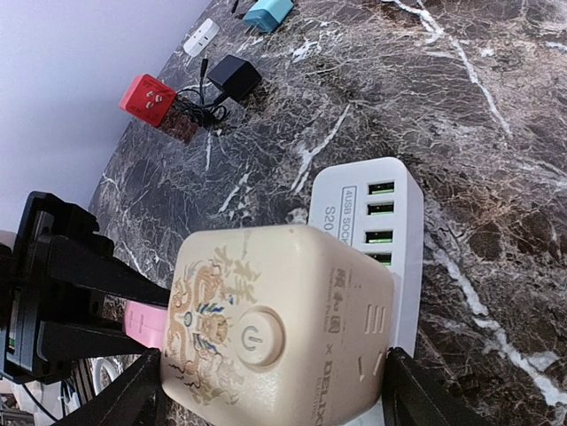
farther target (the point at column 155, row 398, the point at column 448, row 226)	the point at column 448, row 226
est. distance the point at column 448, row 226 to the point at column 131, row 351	15.9 cm
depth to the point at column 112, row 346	11.6 cm
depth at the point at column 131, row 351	11.9 cm
